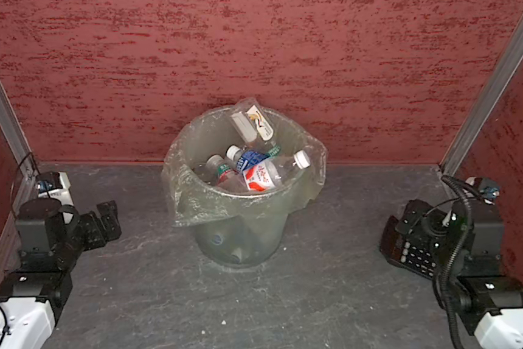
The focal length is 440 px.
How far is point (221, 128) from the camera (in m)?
0.96
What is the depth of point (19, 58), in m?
1.02
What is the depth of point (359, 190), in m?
1.19
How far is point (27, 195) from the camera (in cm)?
121.0
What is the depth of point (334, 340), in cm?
92.0
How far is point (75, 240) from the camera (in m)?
0.71
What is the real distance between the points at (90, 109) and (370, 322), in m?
0.84
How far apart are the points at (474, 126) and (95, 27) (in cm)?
97.1
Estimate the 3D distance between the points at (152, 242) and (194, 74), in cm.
41.5
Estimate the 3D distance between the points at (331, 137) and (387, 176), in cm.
19.4
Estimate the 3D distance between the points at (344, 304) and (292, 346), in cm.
15.6
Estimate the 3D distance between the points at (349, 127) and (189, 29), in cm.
49.3
